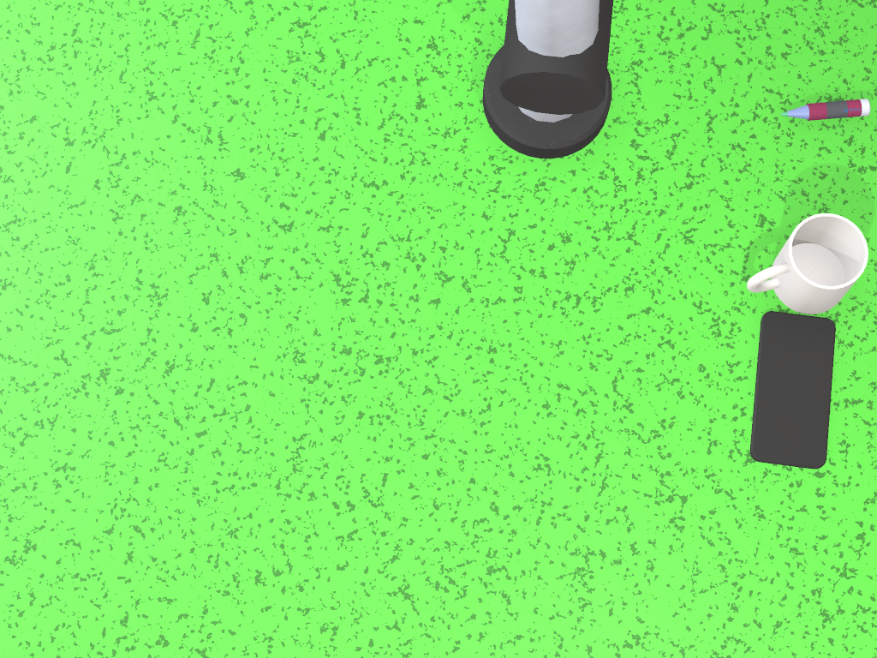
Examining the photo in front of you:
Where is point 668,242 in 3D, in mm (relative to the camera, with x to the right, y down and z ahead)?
(231, -86, 1815)

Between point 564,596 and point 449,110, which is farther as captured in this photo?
point 449,110

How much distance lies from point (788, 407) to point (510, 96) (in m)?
0.407

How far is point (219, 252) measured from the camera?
1803mm

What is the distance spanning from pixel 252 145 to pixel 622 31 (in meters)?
0.401

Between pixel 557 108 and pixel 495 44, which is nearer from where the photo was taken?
pixel 557 108

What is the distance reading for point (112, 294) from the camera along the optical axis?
1.790 meters

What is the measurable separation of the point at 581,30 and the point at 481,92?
0.252 meters

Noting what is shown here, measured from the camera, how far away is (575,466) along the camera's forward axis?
5.747 ft

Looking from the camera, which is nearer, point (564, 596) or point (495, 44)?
point (564, 596)

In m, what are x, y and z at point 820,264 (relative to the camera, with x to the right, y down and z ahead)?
(0.383, -0.065, 1.807)

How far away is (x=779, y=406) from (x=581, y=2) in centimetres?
46.0

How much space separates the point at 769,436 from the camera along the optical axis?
1.755 meters

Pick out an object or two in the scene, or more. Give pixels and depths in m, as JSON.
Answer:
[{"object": "phone", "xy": [793, 390], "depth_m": 1.767}, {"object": "marker", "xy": [831, 110], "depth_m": 1.838}]

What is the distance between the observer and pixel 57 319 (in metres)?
1.782

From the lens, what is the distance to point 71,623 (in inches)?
67.03

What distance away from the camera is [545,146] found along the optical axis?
1805 mm

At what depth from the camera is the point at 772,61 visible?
1870 mm
